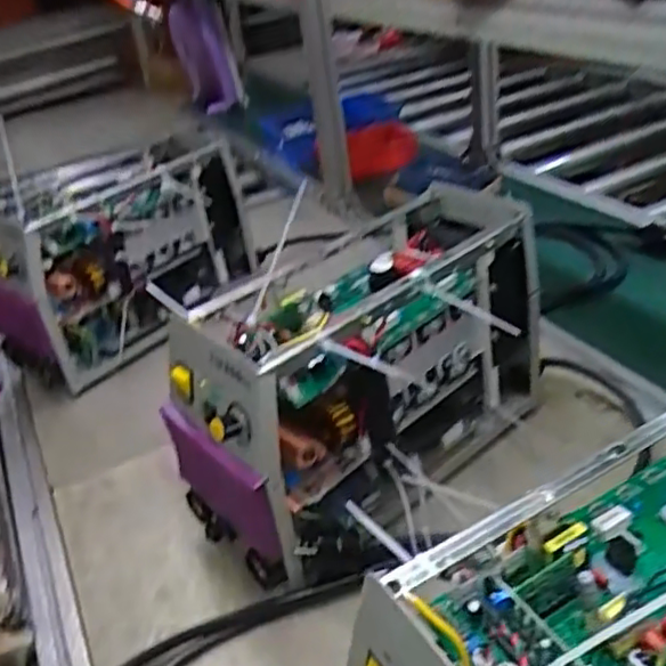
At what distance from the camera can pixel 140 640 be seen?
0.619 m

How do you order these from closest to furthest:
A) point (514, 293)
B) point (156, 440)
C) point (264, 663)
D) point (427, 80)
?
point (264, 663) < point (514, 293) < point (156, 440) < point (427, 80)

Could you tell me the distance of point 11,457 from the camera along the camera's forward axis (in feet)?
2.895

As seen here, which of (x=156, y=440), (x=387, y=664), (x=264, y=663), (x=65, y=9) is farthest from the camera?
(x=65, y=9)

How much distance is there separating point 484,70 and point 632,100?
683 millimetres

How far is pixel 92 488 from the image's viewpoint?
78.5 cm

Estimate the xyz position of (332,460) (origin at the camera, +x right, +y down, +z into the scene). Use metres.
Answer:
(-0.001, 0.114, 0.634)

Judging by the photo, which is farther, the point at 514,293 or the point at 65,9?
the point at 65,9

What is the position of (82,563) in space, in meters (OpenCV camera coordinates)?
(-0.248, 0.229, 0.703)

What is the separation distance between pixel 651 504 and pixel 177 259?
2.426 feet

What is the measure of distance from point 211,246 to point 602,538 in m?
0.797

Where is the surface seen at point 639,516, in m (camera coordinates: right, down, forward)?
(0.177, 0.106, 0.411)

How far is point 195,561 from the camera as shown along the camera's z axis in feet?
2.171

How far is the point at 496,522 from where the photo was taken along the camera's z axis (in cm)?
37.6

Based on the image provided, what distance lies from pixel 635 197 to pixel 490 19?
0.713 m

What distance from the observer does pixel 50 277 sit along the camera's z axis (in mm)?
911

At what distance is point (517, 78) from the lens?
2.192 meters

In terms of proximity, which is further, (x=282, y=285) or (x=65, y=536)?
(x=65, y=536)

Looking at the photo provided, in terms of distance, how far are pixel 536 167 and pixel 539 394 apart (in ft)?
2.840

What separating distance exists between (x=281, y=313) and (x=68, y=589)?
348 millimetres

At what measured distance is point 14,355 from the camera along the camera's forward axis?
95.2 cm

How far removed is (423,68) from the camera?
2.460 meters

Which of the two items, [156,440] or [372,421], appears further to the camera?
[156,440]
